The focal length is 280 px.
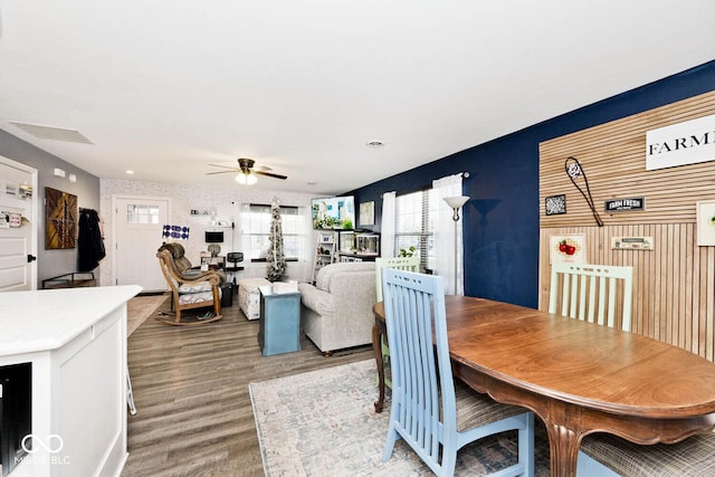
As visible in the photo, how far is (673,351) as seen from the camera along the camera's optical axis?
1.21m

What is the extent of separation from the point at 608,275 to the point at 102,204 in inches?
305

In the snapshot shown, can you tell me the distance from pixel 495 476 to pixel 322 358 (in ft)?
6.31

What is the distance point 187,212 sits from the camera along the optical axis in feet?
20.6

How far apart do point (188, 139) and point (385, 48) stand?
262cm

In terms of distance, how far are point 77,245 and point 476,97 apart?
6170 mm

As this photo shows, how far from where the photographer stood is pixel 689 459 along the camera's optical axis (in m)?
0.93

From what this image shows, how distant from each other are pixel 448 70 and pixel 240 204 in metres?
5.87

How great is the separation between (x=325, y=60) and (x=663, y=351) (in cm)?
230

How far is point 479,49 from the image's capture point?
1708 millimetres

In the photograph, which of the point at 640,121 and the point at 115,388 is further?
the point at 640,121

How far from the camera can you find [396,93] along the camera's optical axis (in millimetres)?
2225

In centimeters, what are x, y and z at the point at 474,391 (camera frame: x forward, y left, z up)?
(140, -57, -75)

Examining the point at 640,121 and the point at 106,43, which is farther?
the point at 640,121

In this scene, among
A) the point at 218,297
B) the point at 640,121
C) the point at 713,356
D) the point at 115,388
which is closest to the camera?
the point at 115,388

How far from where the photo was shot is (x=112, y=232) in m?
5.73

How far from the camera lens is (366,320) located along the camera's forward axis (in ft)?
10.3

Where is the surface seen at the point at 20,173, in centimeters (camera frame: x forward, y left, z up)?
(328, 389, 75)

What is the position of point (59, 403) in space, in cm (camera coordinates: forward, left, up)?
(95, 99, -55)

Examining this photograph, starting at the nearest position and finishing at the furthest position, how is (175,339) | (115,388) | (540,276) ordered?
(115,388) → (540,276) → (175,339)

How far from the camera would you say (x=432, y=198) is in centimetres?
422

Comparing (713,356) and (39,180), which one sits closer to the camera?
(713,356)

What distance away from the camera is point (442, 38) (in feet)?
5.30
